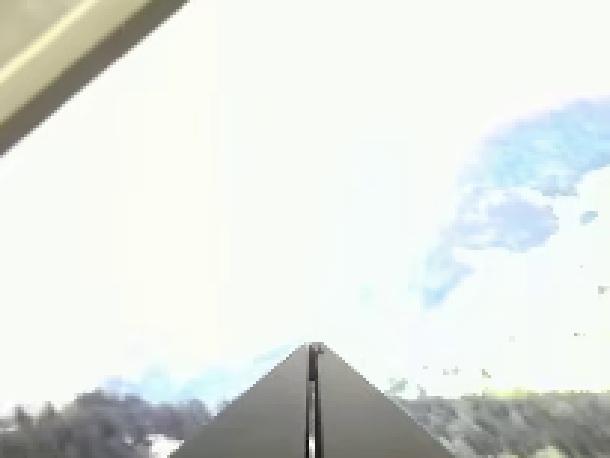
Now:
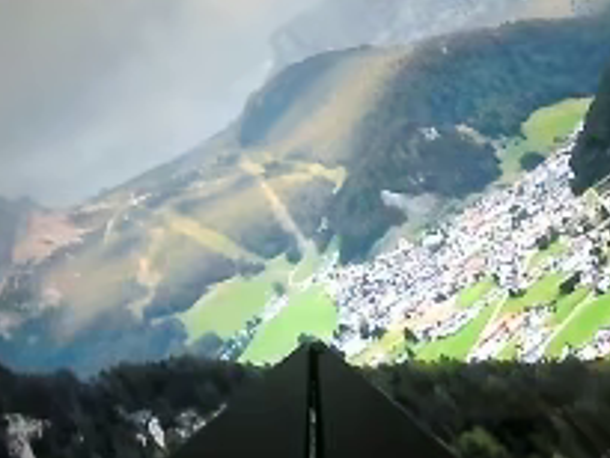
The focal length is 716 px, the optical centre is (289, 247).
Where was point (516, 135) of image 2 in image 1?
[571, 195]
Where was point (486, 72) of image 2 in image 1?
[545, 142]
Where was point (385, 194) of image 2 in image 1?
[456, 250]
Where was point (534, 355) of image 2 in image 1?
[592, 386]
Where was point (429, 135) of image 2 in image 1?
[496, 197]
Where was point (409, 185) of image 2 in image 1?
[477, 242]
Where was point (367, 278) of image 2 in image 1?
[441, 322]
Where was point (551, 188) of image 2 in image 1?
[606, 240]
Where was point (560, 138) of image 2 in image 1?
out of view
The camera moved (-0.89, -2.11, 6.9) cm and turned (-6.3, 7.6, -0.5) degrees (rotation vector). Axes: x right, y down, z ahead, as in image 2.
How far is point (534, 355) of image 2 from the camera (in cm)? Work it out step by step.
Same point in image 1: (592, 386)
Lens distortion: small
Without the rotation = (592, 386) rotated by (6.3, -7.6, 0.5) degrees = (481, 303)
Disparity in x = 481 − 534 = -53 px
Pixels from centre = 481 − 289 = 192 px
Depth = (focal length × move right − pixels from centre × move ahead) / disparity = (716 × (-0.89) − 192 × 6.9) / (-53) = (-637.24 − 1324.8) / (-53) = -1962.04 / (-53) = 37.0 cm
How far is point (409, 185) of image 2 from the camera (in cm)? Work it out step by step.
Same point in image 1: (477, 242)
Lens distortion: small
Without the rotation = (477, 242) rotated by (6.3, -7.6, 0.5) degrees = (380, 165)
Disparity in x = 380 − 409 = -29 px
Pixels from centre = 380 − 289 = 91 px
Depth = (focal length × move right − pixels from centre × move ahead) / disparity = (716 × (-0.89) − 91 × 6.9) / (-29) = (-637.24 − 627.9) / (-29) = -1265.14 / (-29) = 43.6 cm
